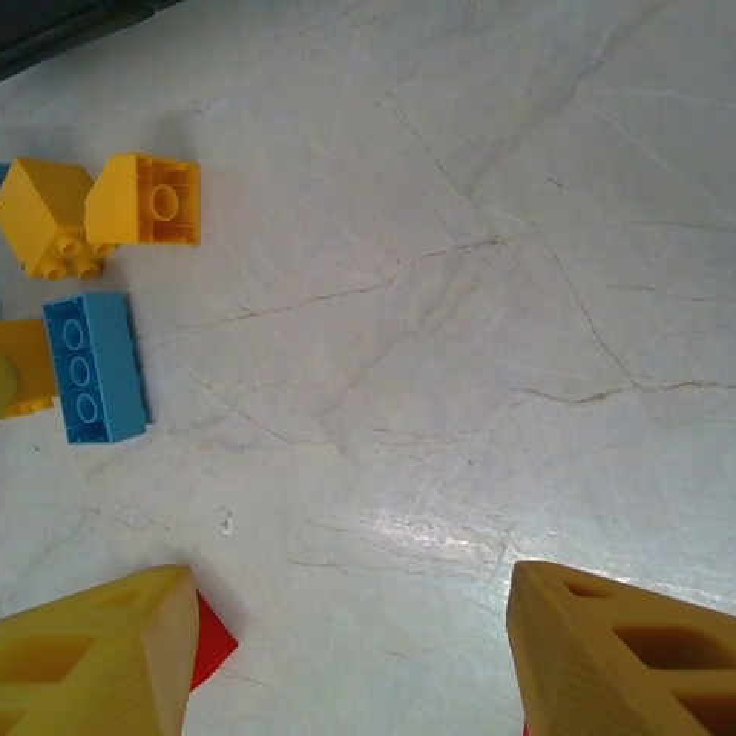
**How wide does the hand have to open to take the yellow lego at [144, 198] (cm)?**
4.1

